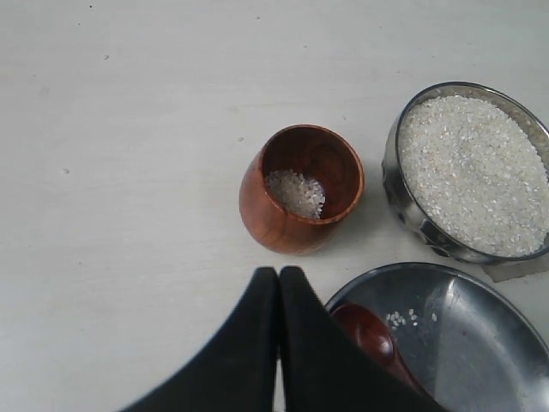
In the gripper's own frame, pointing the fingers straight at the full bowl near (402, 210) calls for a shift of 9 cm right and 5 cm down.
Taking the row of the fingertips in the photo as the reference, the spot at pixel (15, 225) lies above it.
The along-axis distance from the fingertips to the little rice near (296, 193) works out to 18 cm.
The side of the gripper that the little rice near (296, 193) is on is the right.
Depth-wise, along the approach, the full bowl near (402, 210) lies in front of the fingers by 17 cm.
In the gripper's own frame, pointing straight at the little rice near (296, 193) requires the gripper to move down.
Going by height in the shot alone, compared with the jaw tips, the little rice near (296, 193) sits higher.
